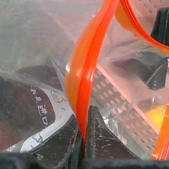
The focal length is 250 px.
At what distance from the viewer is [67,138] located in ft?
0.345

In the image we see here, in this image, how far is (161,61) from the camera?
293 millimetres

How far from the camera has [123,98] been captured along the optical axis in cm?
31.9

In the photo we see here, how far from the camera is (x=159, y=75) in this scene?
30.1cm

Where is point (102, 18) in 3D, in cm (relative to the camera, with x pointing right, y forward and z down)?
(0.9, 12.7, -3.3)

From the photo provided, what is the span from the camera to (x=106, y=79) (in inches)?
12.29

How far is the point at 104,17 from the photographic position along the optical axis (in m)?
0.127

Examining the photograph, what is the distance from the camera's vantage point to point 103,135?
0.338 feet

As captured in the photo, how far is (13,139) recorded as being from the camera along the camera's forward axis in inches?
12.51

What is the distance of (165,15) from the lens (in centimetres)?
27.5
